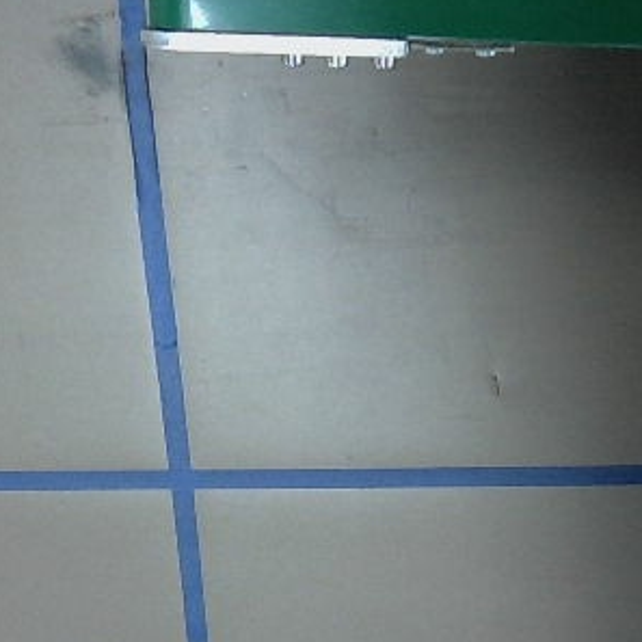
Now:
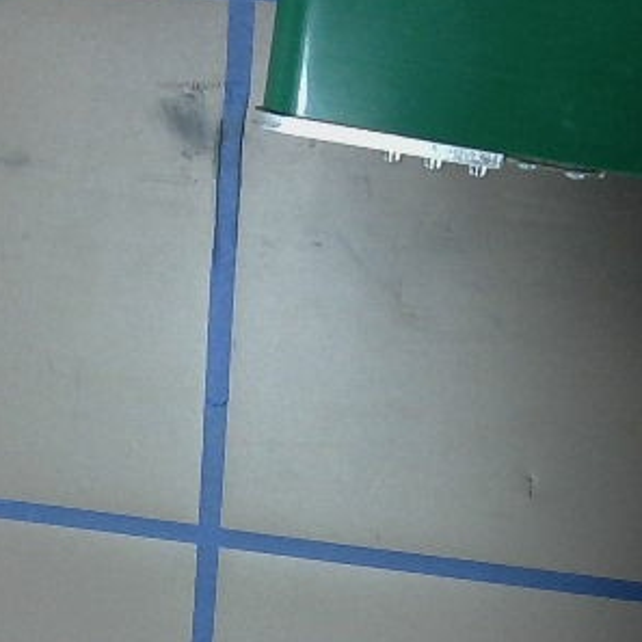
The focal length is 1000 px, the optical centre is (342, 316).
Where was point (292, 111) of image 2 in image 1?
[182, 25]
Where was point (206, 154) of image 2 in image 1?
[112, 89]
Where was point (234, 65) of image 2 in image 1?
out of view
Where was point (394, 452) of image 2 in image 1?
[354, 370]
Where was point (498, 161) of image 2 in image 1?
[402, 48]
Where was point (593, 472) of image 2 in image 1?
[558, 361]
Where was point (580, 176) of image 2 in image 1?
[491, 52]
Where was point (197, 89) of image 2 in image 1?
[92, 22]
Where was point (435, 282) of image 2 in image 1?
[369, 189]
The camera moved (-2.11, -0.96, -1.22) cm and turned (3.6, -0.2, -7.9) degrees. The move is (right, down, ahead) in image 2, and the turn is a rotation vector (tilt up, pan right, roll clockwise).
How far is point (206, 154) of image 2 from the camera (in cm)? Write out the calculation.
Same point in image 1: (112, 89)
Lens distortion: small
Corrected for the turn = (112, 89) rotated by (-3.6, 0.2, 7.9) degrees = (147, 126)
Parallax in x = 147 - 206 = -59 px
Pixels from centre = 147 - 342 = -195 px
Depth = (focal length * move right - pixels from centre * move ahead) / parallax = (1000 * (-2.11) - (-195) * (-1.22)) / (-59) = (-2110 - 237.9) / (-59) = -2347.9 / (-59) = 39.8 cm
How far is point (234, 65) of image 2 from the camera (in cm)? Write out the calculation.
Same point in image 1: out of view, so can't triangulate
Estimated depth ≈ 39.0 cm
